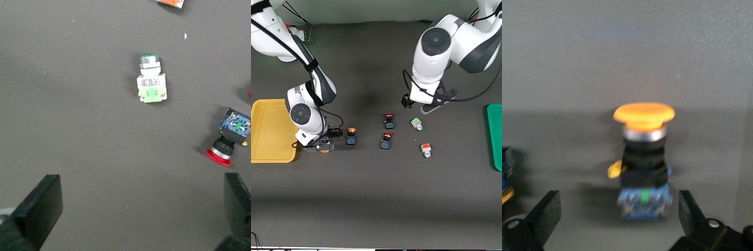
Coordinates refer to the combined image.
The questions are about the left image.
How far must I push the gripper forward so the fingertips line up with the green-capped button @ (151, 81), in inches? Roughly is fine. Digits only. 8
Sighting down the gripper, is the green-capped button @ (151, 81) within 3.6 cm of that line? no
